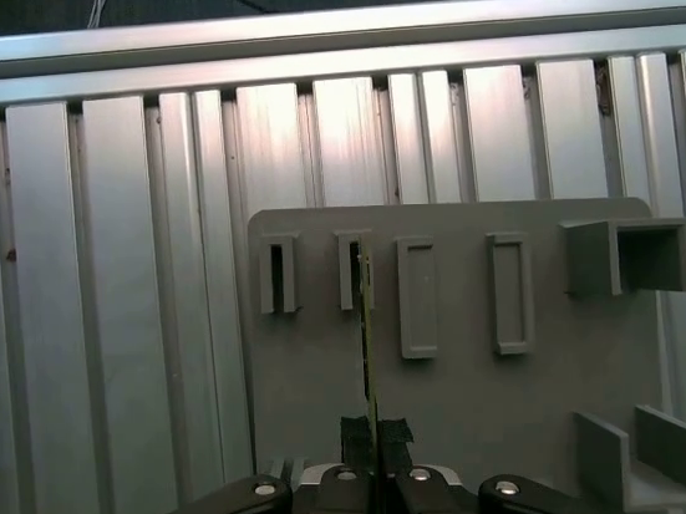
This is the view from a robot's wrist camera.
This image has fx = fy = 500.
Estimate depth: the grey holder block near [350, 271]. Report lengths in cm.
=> 23.9 centimeters.
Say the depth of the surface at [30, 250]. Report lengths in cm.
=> 25.1 centimeters.
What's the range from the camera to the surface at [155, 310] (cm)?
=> 25.1 centimeters.
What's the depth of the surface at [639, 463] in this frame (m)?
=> 0.241 meters.
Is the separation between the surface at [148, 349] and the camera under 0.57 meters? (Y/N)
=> Y.
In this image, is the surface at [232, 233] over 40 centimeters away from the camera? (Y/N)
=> N.
